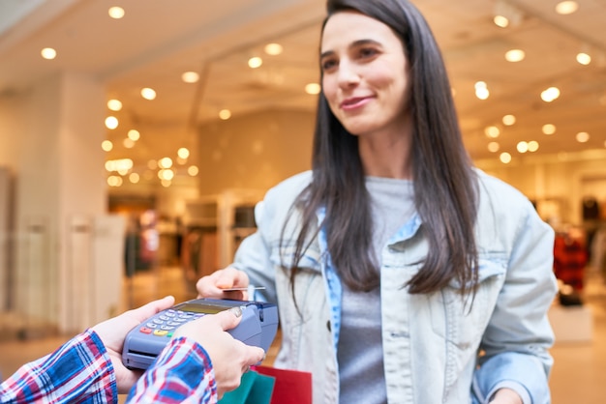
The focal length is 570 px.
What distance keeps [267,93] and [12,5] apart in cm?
223

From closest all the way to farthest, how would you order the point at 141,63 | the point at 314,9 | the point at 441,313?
1. the point at 441,313
2. the point at 314,9
3. the point at 141,63

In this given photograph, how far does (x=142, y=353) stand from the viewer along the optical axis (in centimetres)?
51

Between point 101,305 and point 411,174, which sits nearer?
point 411,174

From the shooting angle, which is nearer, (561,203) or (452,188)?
(452,188)

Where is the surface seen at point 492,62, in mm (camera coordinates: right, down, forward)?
(1336, -987, 4016)

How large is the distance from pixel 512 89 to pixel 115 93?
3.70 meters

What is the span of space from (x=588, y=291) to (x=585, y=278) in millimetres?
179

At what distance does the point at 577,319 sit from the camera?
4703 millimetres

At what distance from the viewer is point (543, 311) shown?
2.60 ft

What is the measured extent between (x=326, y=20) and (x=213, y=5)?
3114 millimetres

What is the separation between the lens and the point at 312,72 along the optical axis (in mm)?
4582

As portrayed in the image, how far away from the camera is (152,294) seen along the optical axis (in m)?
4.12

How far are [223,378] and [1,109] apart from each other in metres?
6.68

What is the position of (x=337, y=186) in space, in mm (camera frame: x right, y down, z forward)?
(54, -25, 889)

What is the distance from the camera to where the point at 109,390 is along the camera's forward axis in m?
0.54

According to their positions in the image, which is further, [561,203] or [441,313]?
[561,203]

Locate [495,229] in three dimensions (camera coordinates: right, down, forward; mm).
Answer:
(271, 39, 803)

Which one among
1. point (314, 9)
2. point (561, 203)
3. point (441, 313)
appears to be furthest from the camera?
point (561, 203)

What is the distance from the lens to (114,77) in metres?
5.22

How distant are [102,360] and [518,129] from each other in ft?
12.8

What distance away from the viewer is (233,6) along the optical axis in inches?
147

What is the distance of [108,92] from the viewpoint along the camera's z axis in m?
5.52
